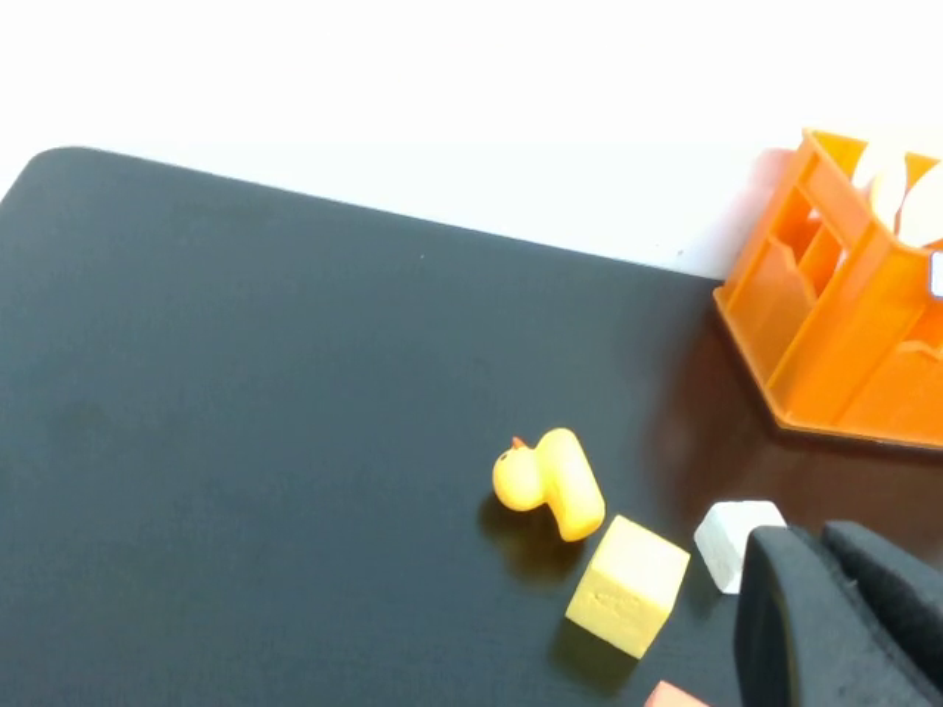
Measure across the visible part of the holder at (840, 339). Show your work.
Actual span ≈ 18.8 cm
Edges: (828, 131), (828, 433)
Span in the image = 433 − 131 = 302 px
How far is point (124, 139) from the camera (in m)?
0.574
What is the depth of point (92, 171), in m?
0.559
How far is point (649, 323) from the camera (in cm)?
59.8
